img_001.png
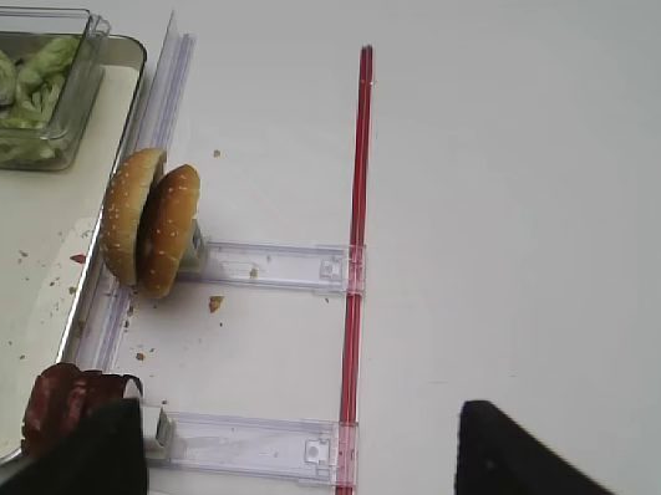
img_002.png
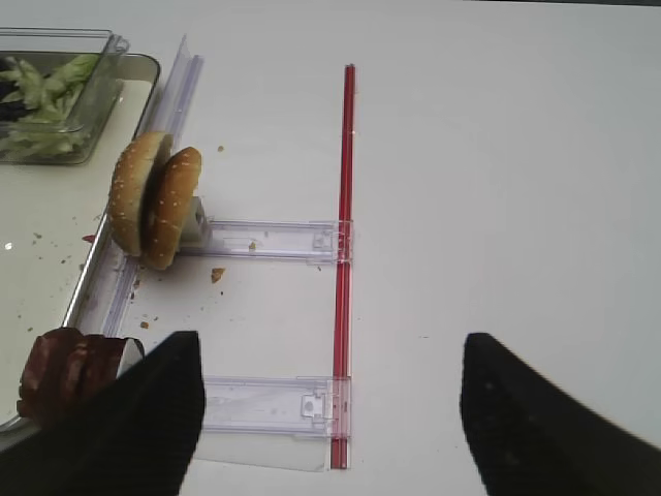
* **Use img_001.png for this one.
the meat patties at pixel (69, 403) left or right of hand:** left
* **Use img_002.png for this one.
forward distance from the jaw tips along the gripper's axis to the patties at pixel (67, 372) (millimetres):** 136
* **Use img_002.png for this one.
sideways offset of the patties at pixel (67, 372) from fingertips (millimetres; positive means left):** +147
